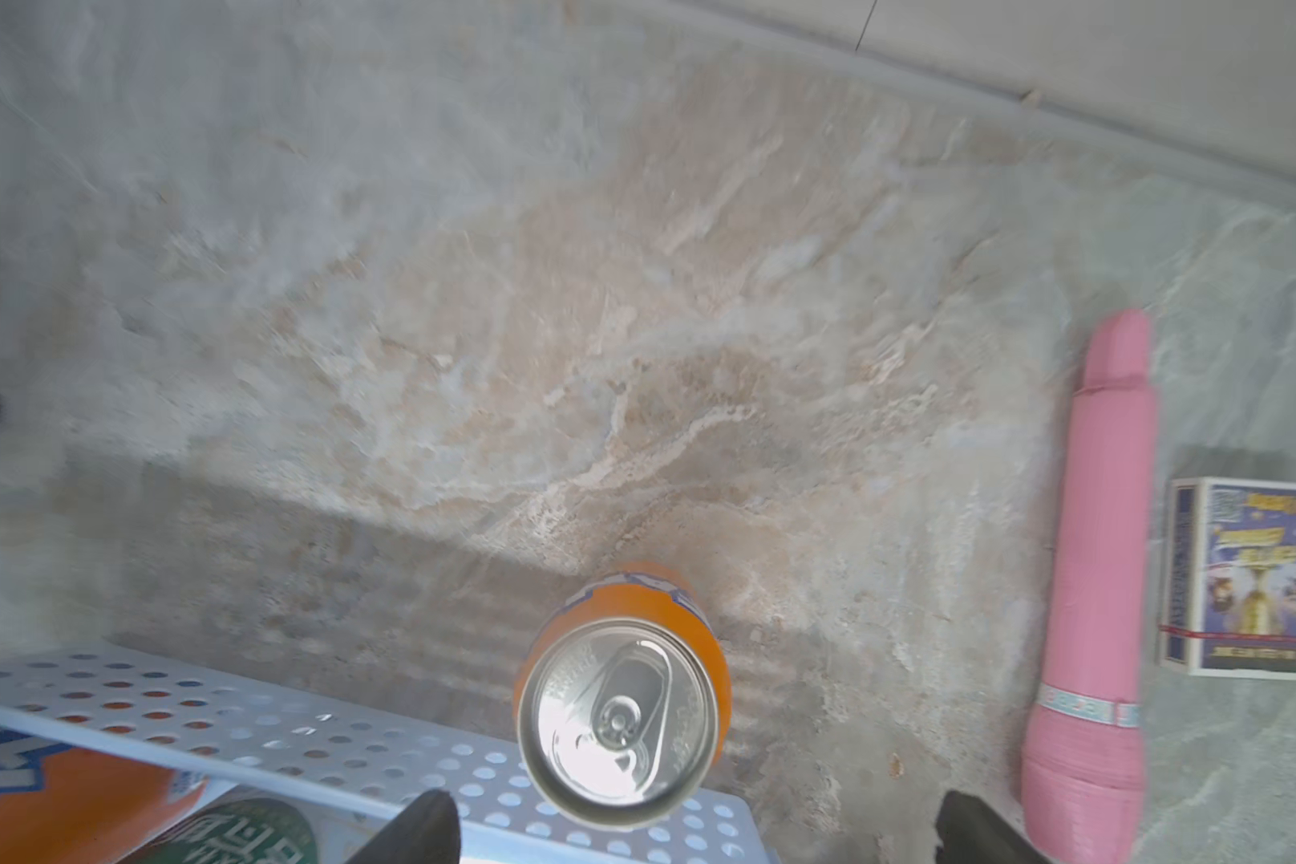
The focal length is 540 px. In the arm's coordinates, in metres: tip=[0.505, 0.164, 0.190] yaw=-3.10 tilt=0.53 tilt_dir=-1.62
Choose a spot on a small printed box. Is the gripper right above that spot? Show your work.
Small printed box: at (1241, 565)
Spot straight below the gripper: (691, 714)
Error right in the picture ≈ 0.265 m
Error up in the picture ≈ 0.036 m
Picture right, in the arm's axes = (cos(yaw), sin(yaw)) = (cos(-3.10), sin(-3.10)) = (-0.999, -0.042)
Picture up, in the arm's axes = (-sin(yaw), cos(yaw)) = (0.042, -0.999)
Move = error right · picture right + error up · picture up = 0.265 · (-0.999, -0.042) + 0.036 · (0.042, -0.999) = (-0.263, -0.047) m
Goal = tip + move = (0.505, 0.164) + (-0.263, -0.047) = (0.242, 0.117) m
Length of the move = √((-0.263)² + (-0.047)²) = 0.267 m
Lined up (within 0.02 m)? 0.267 ≥ 0.02, so no
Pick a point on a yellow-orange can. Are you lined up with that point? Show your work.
Yellow-orange can: at (620, 709)
Spot straight below the gripper: (691, 714)
Error right in the picture ≈ -0.020 m
Error up in the picture ≈ 0.002 m
Picture right, in the arm's axes = (cos(yaw), sin(yaw)) = (cos(-3.10), sin(-3.10)) = (-0.999, -0.042)
Picture up, in the arm's axes = (-sin(yaw), cos(yaw)) = (0.042, -0.999)
Move = error right · picture right + error up · picture up = -0.020 · (-0.999, -0.042) + 0.002 · (0.042, -0.999) = (0.020, -0.001) m
Goal = tip + move = (0.505, 0.164) + (0.020, -0.001) = (0.525, 0.163) m
Length of the move = √(0.020² + (-0.001)²) = 0.02002 m
Lined up (within 0.02 m)? 0.02002 ≥ 0.02, so no
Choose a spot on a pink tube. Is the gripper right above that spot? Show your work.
Pink tube: at (1085, 769)
Spot straight below the gripper: (691, 714)
Error right in the picture ≈ 0.171 m
Error up in the picture ≈ -0.045 m
Picture right, in the arm's axes = (cos(yaw), sin(yaw)) = (cos(-3.10), sin(-3.10)) = (-0.999, -0.042)
Picture up, in the arm's axes = (-sin(yaw), cos(yaw)) = (0.042, -0.999)
Move = error right · picture right + error up · picture up = 0.171 · (-0.999, -0.042) + (-0.045) · (0.042, -0.999) = (-0.173, 0.038) m
Goal = tip + move = (0.505, 0.164) + (-0.173, 0.038) = (0.332, 0.202) m
Length of the move = √((-0.173)² + 0.038²) = 0.177 m
Lined up (within 0.02 m)? 0.177 ≥ 0.02, so no
